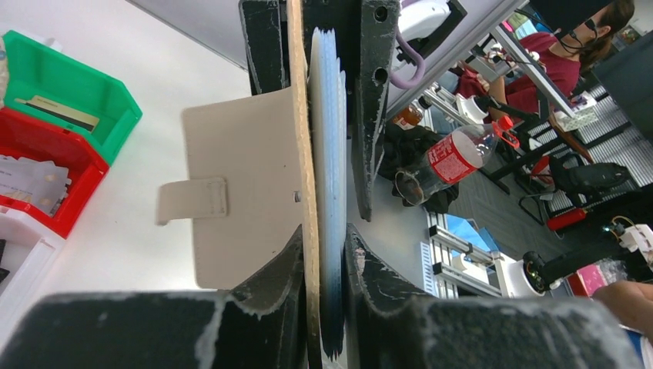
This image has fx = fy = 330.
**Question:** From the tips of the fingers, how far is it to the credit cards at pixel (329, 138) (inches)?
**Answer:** 2.4 in

